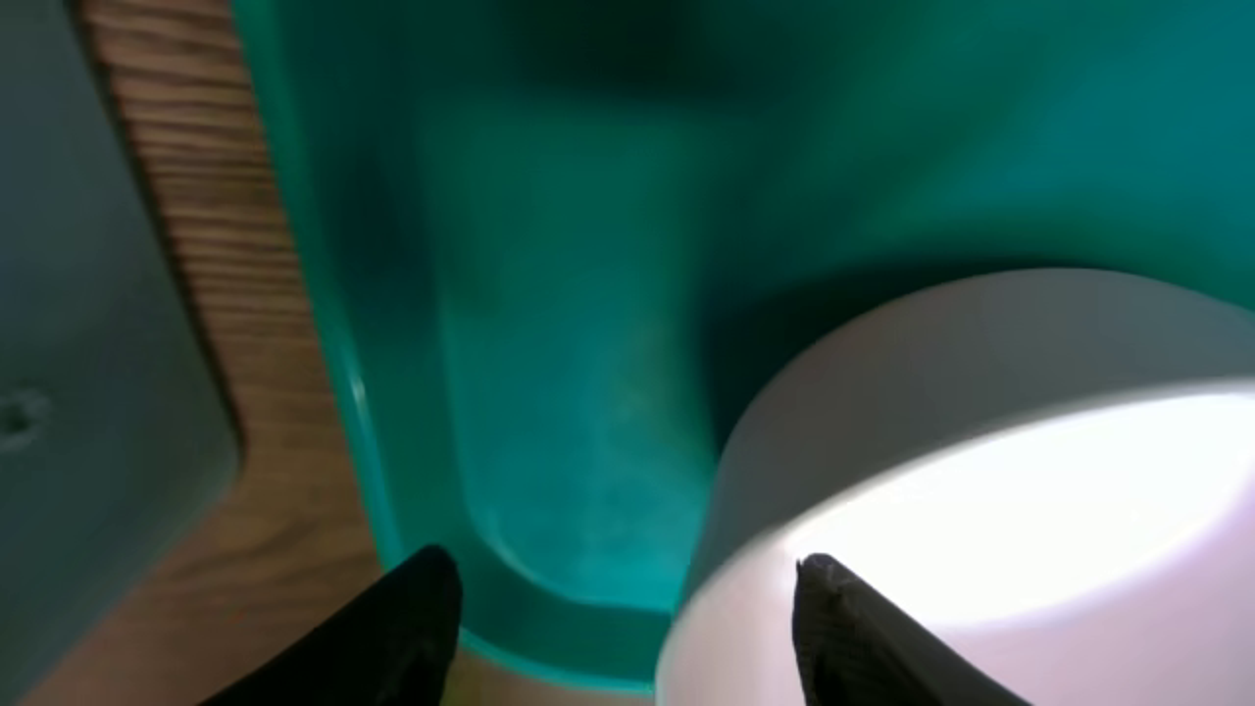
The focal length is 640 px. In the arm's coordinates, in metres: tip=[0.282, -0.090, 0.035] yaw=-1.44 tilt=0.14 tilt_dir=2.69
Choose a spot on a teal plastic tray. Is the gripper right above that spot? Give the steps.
Teal plastic tray: at (616, 187)
Spot straight below the gripper: (643, 401)
Gap right in the image ≈ -0.005 m
Gap up in the image ≈ 0.045 m
Image right, in the arm's axes = (cos(yaw), sin(yaw)) = (cos(-1.44), sin(-1.44)) = (0.130, -0.991)
Image up, in the arm's axes = (-sin(yaw), cos(yaw)) = (0.991, 0.130)
Move = gap right × image right + gap up × image up = -0.005 × (0.130, -0.991) + 0.045 × (0.991, 0.130) = (0.044, 0.011) m
Target = tip + move = (0.282, -0.090) + (0.044, 0.011) = (0.326, -0.079) m
Length of the move = √(0.044² + 0.011²) = 0.045 m
Lined up (within 0.02 m)? 0.045 ≥ 0.02, so no
